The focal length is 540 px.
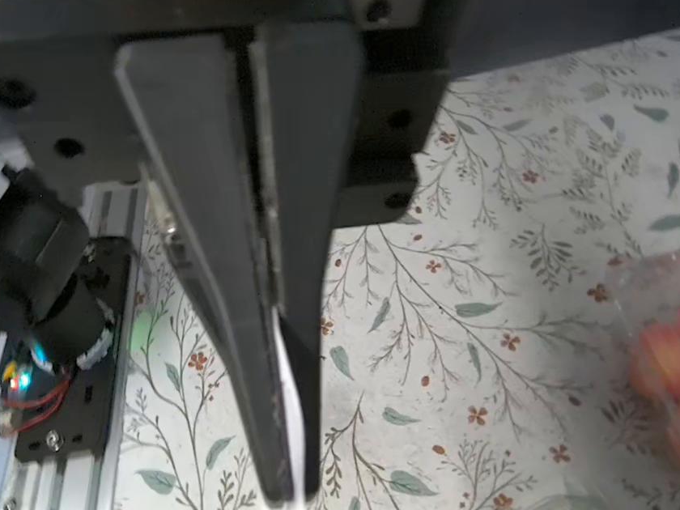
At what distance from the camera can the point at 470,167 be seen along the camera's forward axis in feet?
1.73

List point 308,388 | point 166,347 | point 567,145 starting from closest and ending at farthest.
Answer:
point 308,388
point 166,347
point 567,145

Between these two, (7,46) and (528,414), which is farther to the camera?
(528,414)

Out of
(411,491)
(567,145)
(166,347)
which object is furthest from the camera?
(567,145)

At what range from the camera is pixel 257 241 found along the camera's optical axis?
0.306ft

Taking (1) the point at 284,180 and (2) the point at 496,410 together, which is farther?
(2) the point at 496,410

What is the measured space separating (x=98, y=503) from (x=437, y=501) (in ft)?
0.77

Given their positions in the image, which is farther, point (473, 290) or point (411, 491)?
point (473, 290)

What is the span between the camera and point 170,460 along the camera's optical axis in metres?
0.37

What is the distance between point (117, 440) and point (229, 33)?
363 mm

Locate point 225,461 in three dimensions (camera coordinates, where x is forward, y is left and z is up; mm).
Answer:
(368, 82, -137)

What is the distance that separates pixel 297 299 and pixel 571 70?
594 mm

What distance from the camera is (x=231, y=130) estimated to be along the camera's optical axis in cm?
9.4

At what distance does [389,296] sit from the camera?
44.4cm

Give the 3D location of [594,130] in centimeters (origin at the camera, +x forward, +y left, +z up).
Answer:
(53.9, -23.3, 10.3)

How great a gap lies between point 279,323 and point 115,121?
54mm

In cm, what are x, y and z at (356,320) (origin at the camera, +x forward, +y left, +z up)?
(43.2, -1.2, -5.0)

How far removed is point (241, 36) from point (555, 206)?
432mm

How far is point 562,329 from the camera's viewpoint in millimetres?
408

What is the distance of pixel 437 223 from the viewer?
48.9 cm

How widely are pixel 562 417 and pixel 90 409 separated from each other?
1.122ft

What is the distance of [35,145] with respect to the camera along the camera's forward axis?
11.1 centimetres

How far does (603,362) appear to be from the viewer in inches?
15.23
